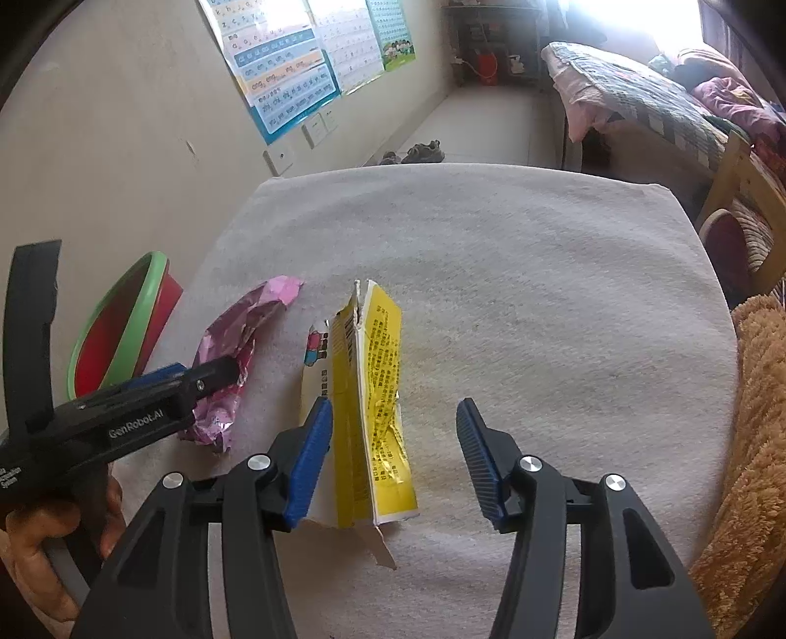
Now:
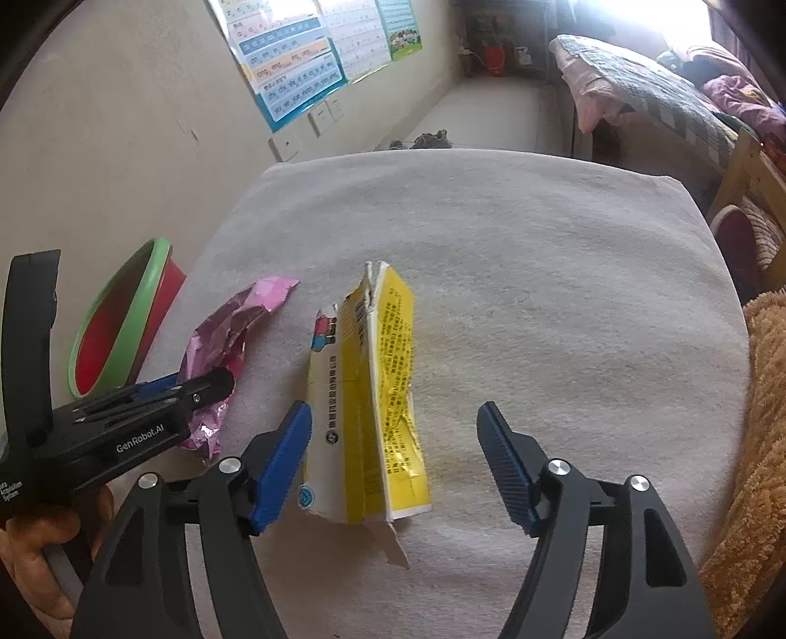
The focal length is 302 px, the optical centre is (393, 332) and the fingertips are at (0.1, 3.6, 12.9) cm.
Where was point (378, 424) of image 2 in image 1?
[366, 435]
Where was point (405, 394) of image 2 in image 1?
[392, 406]
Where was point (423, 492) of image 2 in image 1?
[409, 498]
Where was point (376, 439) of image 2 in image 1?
[364, 449]
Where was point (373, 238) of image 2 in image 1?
[364, 254]
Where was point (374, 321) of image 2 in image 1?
[361, 337]
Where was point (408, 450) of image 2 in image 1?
[395, 458]
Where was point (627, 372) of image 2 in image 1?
[611, 381]
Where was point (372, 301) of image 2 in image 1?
[360, 318]
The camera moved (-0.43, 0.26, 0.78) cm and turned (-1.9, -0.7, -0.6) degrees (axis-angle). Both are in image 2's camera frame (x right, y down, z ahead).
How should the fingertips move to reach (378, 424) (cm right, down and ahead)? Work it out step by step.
Match in image 1: (366, 435)
Lens distortion: small
Without the rotation = (366, 435) rotated by (1.9, 0.7, 0.6) degrees = (369, 424)
Disparity in x = 369 - 378 = -9 px, too small to triangulate
Estimated depth ≈ 11.4 cm
Right of the camera = (x - centre x) * depth / focal length = (378 - 393) * 11.4 / 302 = -0.6 cm
Down from the camera = (y - centre y) * depth / focal length = (424 - 332) * 11.4 / 302 = 3.5 cm
From the fingertips = (right, down, depth) - fingertips = (-0.6, 3.5, 11.4) - (0.1, 3.6, 12.9) = (-0.7, -0.1, -1.5) cm
Between the fingers? yes
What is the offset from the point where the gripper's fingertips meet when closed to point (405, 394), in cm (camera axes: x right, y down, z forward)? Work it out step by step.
Match in image 1: (392, 406)
Lens distortion: small
Without the rotation = (392, 406) rotated by (1.9, 0.7, 0.6) degrees = (395, 395)
Disparity in x = 395 - 405 = -10 px
Pixels from centre = 395 - 393 = 2 px
Depth = (focal length * move right - pixels from centre * move ahead) / disparity = (302 * (-0.43) - 2 * 0.78) / (-10) = (-129.86 - 1.56) / (-10) = -131.42 / (-10) = 13.1 cm
Right of the camera = (x - centre x) * depth / focal length = (405 - 393) * 13.1 / 302 = 0.5 cm
Down from the camera = (y - centre y) * depth / focal length = (394 - 332) * 13.1 / 302 = 2.7 cm
From the fingertips = (right, down, depth) - fingertips = (0.5, 2.7, 13.1) - (0.1, 3.6, 12.9) = (0.4, -0.9, 0.2) cm
Between the fingers? yes
